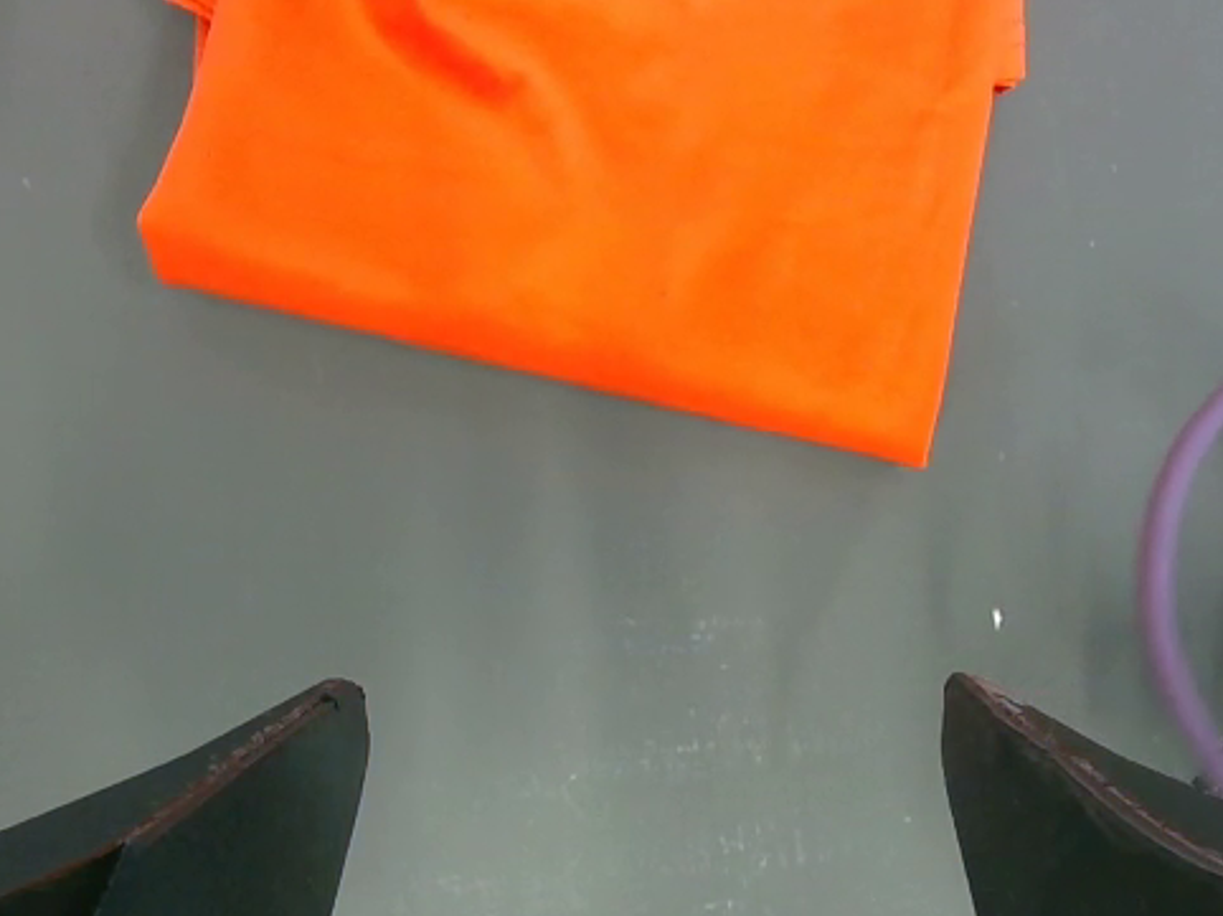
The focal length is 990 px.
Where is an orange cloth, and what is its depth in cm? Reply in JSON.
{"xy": [676, 186], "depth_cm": 24.8}
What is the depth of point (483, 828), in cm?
26.6
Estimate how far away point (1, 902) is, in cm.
6.8
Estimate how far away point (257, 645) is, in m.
0.248
